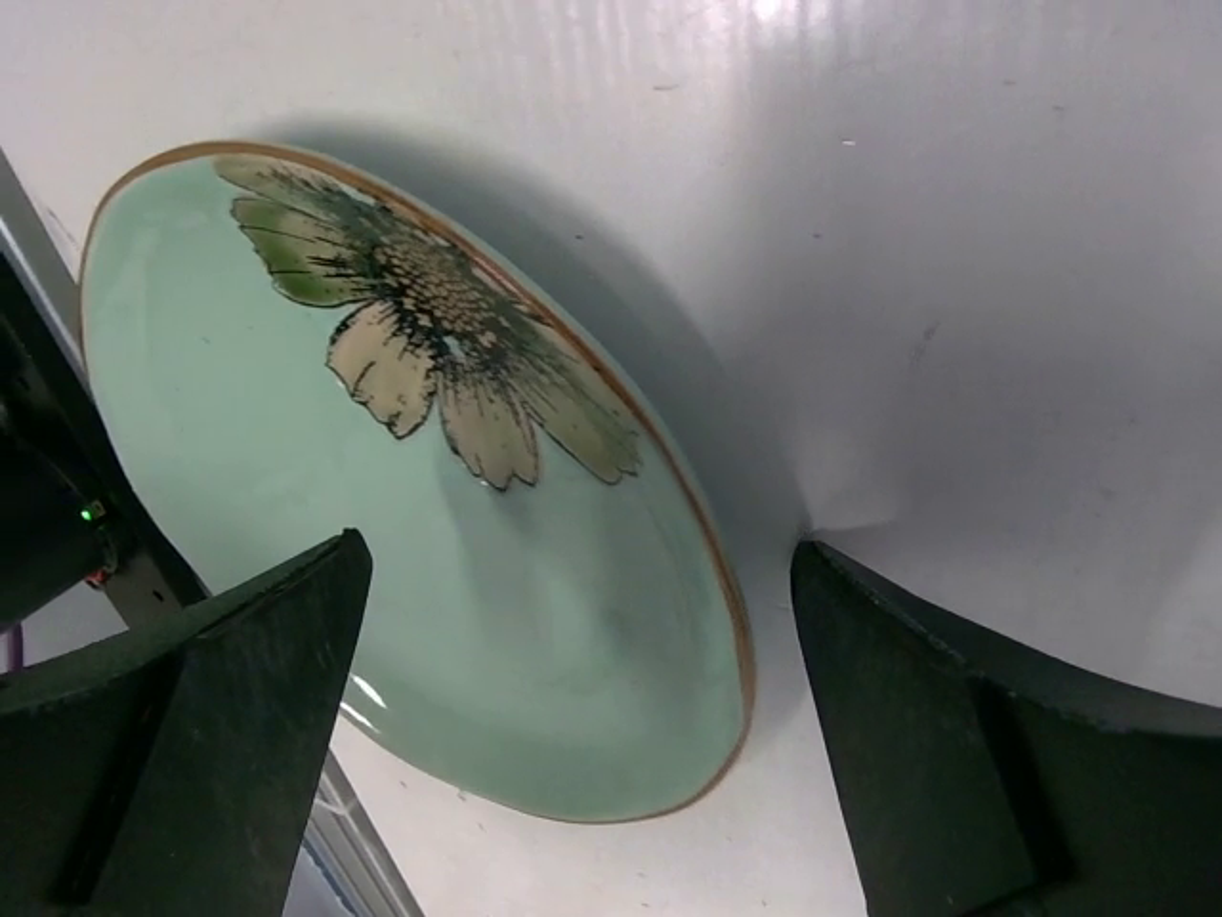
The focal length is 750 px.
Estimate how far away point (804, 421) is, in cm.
13.3
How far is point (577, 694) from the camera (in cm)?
20.7
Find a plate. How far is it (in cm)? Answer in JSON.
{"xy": [316, 362], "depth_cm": 18.1}
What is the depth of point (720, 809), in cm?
21.6
